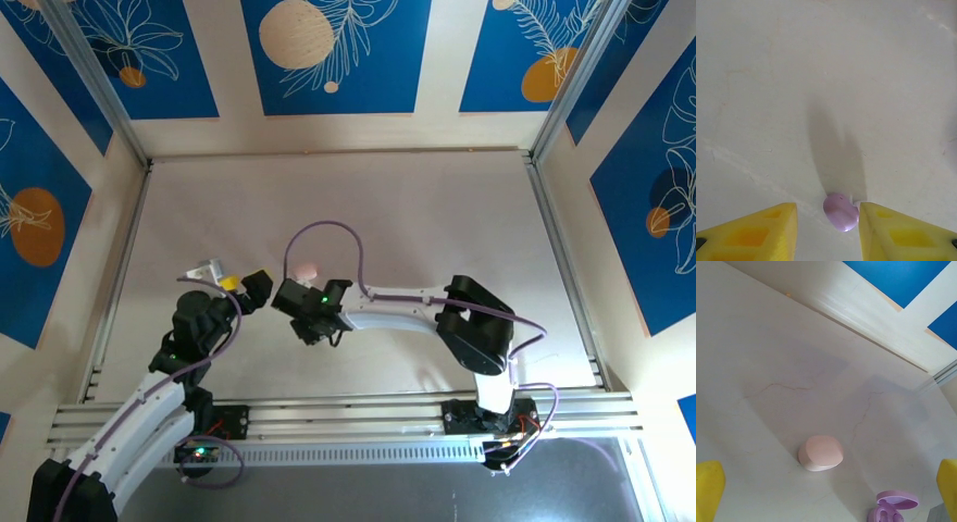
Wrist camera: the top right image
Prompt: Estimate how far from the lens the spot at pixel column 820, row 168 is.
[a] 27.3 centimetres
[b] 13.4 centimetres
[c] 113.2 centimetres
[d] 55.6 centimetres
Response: [b] 13.4 centimetres

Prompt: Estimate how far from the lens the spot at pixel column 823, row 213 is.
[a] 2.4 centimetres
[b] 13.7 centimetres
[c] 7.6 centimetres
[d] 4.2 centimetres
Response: [b] 13.7 centimetres

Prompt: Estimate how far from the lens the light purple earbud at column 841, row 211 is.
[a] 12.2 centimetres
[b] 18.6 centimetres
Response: [a] 12.2 centimetres

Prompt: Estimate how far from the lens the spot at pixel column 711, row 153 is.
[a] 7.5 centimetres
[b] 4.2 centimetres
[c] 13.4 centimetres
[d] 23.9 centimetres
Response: [c] 13.4 centimetres

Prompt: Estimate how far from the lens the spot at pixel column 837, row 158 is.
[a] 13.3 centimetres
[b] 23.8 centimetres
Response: [a] 13.3 centimetres

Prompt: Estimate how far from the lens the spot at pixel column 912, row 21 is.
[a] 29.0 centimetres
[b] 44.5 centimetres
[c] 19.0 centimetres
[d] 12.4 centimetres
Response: [d] 12.4 centimetres

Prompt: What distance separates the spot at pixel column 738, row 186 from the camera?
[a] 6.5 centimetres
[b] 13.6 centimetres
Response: [b] 13.6 centimetres

